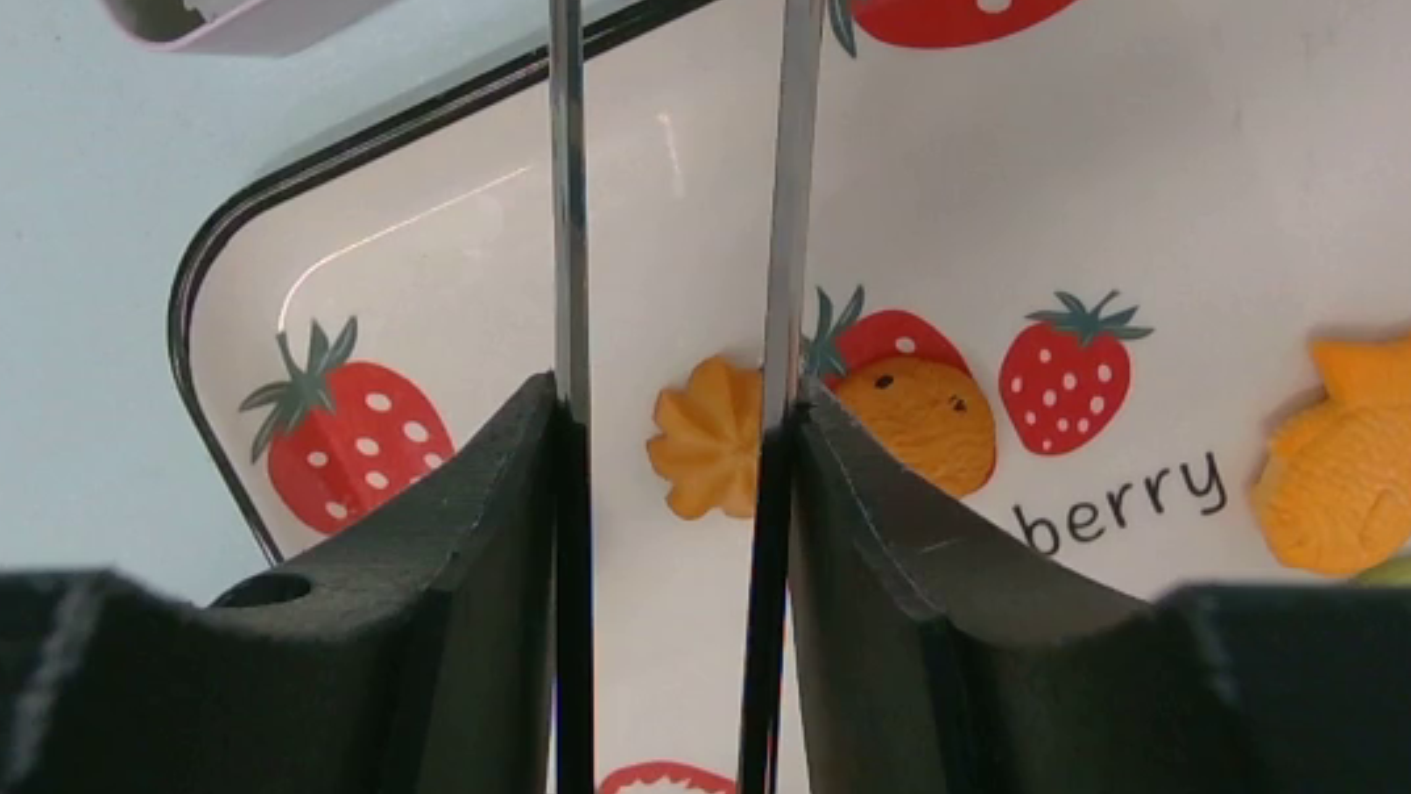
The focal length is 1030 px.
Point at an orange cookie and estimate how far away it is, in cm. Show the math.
Position in the image: (705, 450)
Edges: (704, 361), (704, 513)
Size in pixels = 513 − 361 = 152 px
Real size ≈ 3.9 cm
Distance = focal length × real size ÷ size in pixels = 1030 × 3.9 ÷ 152 = 26.4 cm
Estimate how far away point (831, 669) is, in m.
0.102
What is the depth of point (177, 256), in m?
0.264
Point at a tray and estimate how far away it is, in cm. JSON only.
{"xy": [1217, 122], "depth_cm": 24.2}
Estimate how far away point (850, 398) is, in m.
0.254
